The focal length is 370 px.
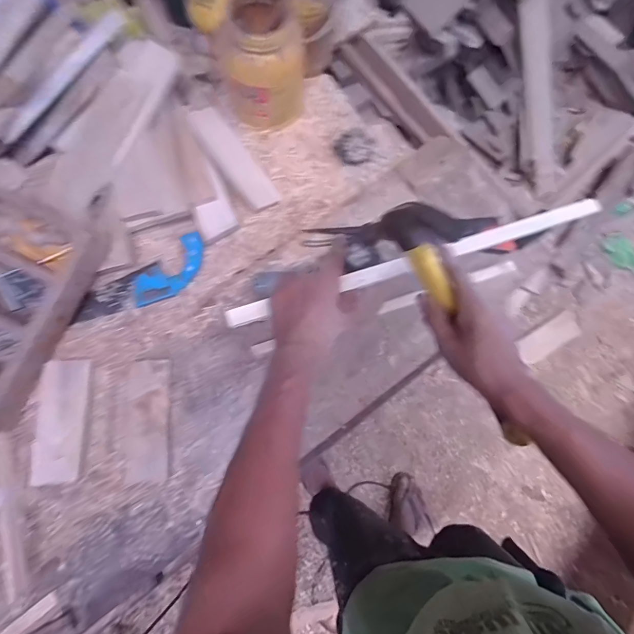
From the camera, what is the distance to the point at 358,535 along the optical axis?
2.351ft

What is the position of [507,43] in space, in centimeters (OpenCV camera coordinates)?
(59.9, -86.1, 116.4)

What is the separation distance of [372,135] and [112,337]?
714mm

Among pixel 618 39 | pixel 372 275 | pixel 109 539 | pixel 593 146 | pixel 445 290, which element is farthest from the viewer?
pixel 593 146

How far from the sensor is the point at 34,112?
62.7 centimetres

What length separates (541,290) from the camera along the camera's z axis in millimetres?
1453

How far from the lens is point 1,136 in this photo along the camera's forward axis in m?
0.61

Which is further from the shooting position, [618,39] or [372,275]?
[618,39]

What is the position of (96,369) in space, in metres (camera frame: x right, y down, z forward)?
(-0.403, 0.096, 0.670)

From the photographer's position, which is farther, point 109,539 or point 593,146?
point 593,146

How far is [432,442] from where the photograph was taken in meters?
1.40

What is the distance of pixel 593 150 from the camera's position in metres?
1.56

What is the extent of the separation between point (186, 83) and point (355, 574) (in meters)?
1.00

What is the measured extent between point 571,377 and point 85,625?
1649 mm

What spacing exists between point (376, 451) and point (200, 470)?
88.8 cm

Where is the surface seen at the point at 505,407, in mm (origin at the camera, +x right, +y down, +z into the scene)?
(192, 92, 375)

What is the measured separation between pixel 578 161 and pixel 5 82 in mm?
1901

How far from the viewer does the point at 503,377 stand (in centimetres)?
37.5

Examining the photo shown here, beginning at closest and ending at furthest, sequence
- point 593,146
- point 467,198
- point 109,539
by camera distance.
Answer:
point 109,539 → point 467,198 → point 593,146

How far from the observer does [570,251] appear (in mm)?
1437

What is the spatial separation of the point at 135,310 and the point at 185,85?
47.8 cm

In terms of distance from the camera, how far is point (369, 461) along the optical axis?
139.0cm
